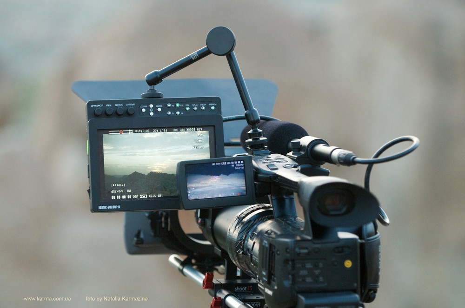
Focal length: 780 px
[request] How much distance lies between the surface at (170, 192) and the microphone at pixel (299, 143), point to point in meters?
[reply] roughly 0.209 m
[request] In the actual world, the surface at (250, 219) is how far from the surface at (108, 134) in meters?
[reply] roughly 0.237 m
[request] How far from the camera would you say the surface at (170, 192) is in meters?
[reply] The depth is 1.096 m.
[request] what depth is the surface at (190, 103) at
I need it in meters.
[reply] Roughly 1.105 m from the viewpoint.
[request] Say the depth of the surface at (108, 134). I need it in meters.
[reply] It's roughly 1.078 m from the lens.
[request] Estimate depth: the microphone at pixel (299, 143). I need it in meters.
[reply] It's 1.001 m away.
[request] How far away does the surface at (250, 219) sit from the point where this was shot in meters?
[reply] It's about 1.004 m away.
